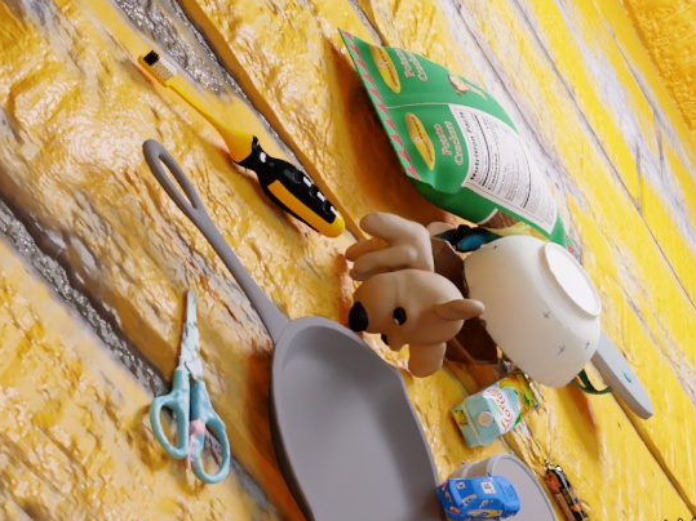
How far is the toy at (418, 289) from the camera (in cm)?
91.5
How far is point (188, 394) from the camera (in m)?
0.677
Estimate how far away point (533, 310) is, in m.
1.064
